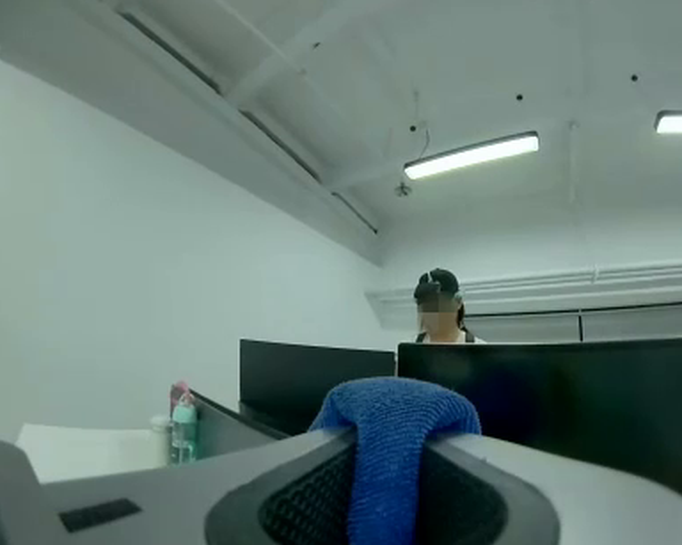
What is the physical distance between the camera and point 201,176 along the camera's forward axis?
202.9cm

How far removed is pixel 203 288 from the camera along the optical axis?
1.90m

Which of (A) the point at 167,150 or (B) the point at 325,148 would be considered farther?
(B) the point at 325,148

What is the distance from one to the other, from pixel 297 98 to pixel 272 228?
51.01 inches

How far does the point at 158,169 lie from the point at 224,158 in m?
0.69

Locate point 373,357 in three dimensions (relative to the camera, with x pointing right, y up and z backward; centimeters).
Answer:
(7.6, -20.4, -61.9)

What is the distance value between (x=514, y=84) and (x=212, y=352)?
127.35 inches

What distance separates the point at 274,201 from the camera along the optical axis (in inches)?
105.99

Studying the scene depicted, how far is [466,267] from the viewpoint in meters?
2.99

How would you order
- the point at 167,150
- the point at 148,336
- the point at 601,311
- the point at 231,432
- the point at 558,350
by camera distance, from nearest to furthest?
1. the point at 558,350
2. the point at 231,432
3. the point at 148,336
4. the point at 167,150
5. the point at 601,311

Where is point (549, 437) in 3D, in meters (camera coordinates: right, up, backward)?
(0.154, -0.124, -0.142)

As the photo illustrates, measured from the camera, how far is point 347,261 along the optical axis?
3.27 metres

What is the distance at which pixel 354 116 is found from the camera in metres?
2.52

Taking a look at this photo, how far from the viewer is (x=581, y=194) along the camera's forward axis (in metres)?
2.23

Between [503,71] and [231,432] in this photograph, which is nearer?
[231,432]

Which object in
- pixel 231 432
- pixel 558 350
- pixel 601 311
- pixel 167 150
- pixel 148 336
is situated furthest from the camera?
pixel 601 311

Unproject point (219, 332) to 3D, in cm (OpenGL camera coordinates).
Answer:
(-90.8, -42.9, -192.0)

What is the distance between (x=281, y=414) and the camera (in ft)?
2.50

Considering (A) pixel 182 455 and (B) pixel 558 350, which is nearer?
(B) pixel 558 350

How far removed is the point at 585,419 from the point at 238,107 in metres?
3.12

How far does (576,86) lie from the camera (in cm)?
152.0

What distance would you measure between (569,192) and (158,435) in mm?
3697

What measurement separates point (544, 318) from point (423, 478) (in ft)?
11.41
